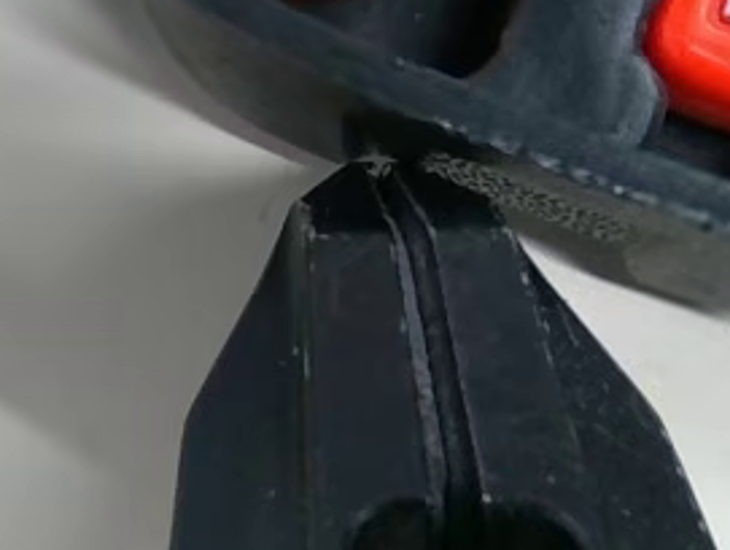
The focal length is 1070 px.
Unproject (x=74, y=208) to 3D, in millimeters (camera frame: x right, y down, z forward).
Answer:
(-29, -7, 103)

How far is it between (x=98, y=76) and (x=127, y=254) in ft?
0.063

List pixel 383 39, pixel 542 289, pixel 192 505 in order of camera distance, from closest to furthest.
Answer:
pixel 192 505 < pixel 542 289 < pixel 383 39

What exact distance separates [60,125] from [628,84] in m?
0.056

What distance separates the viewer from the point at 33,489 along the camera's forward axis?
0.319ft

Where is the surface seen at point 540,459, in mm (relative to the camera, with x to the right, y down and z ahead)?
(10, 10, 64)

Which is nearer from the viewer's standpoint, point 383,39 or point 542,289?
point 542,289

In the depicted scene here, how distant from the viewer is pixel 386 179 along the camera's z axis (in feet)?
0.315

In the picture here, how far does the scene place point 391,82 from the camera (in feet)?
0.268

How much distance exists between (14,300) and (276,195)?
0.089 ft

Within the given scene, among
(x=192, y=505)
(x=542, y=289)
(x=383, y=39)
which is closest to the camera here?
(x=192, y=505)

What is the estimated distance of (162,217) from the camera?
0.340 ft

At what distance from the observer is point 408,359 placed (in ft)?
0.228

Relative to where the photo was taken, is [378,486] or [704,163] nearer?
[378,486]

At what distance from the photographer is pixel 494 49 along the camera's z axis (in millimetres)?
94

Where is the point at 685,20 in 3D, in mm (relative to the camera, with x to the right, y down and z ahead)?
(27, -22, 89)

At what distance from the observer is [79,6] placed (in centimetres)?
10.8

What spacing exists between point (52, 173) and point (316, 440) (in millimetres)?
53

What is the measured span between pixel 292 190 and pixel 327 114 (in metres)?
0.016

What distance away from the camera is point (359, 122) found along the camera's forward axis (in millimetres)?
89

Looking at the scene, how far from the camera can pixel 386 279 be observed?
0.079 metres

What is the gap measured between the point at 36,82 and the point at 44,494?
4.1cm

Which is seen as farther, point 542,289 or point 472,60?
point 472,60
